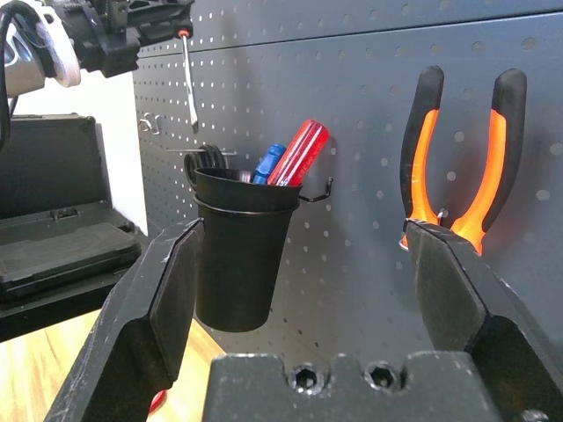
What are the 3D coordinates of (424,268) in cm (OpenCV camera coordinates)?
(4.6, 1.8, 10.8)

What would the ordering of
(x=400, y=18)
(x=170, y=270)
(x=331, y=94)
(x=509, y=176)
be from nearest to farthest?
(x=170, y=270), (x=509, y=176), (x=400, y=18), (x=331, y=94)

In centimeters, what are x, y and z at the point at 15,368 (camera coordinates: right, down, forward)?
(-36.3, 21.9, 47.2)

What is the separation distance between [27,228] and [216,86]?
971 mm

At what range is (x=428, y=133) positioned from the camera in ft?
0.601

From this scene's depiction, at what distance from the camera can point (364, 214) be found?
275mm

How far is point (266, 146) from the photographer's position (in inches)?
13.85

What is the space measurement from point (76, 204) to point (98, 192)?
7.9 cm

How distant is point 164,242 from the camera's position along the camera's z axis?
0.339ft

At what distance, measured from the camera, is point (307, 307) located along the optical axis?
1.153ft

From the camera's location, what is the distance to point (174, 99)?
1.626 feet

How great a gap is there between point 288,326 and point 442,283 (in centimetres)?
30.8

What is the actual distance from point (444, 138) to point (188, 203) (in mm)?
390

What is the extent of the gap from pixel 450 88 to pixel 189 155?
28.6 centimetres

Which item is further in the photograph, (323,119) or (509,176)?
(323,119)

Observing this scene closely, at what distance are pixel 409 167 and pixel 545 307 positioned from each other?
0.351 feet

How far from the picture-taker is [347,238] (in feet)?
0.962

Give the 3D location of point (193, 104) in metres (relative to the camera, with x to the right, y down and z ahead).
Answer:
(-0.109, -0.136, 0.445)

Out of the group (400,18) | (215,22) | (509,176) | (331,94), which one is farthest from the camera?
(215,22)

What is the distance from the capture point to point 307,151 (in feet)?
0.901

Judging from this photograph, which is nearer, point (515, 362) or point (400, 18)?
point (515, 362)

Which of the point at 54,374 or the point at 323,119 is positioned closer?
the point at 323,119

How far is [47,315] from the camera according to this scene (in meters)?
0.806
